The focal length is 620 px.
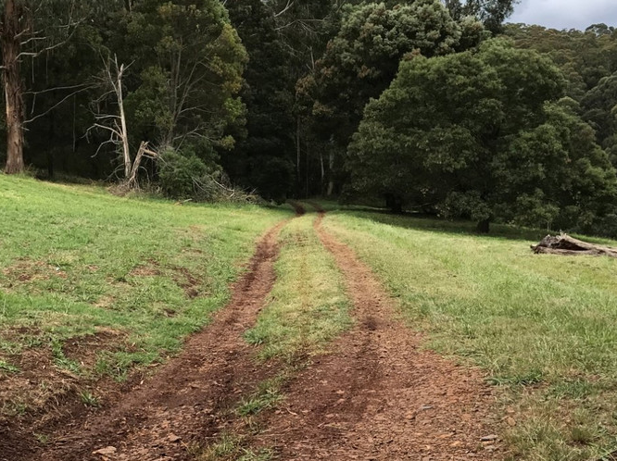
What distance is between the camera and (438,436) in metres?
4.69

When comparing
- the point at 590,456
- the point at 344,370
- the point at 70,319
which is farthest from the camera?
the point at 70,319

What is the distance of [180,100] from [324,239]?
19.6 m

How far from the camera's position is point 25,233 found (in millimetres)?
13268

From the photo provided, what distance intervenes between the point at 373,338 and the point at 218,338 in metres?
2.19

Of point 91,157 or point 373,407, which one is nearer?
point 373,407

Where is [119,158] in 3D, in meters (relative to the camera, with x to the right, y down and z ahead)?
(-10.24, -3.83, 33.57)

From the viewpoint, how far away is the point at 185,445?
5.02 metres

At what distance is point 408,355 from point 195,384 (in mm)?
2379

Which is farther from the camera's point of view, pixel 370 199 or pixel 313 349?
pixel 370 199

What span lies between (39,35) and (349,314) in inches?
1162

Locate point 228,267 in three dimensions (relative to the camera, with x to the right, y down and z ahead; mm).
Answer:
(-1797, 831, 13760)

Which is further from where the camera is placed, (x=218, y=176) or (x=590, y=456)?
(x=218, y=176)

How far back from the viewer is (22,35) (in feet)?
100.0

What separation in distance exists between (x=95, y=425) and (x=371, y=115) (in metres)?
28.4

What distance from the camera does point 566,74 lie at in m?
62.6

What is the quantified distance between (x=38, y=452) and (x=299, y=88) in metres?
38.4

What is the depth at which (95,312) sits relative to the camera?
842cm

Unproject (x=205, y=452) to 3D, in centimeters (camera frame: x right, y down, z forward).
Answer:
(-83, 179, 484)

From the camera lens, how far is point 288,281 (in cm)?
1180

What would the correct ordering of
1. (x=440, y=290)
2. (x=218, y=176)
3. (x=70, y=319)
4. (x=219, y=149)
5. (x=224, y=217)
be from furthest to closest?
(x=219, y=149), (x=218, y=176), (x=224, y=217), (x=440, y=290), (x=70, y=319)

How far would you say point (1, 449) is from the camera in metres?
4.84

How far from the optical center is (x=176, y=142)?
113 ft
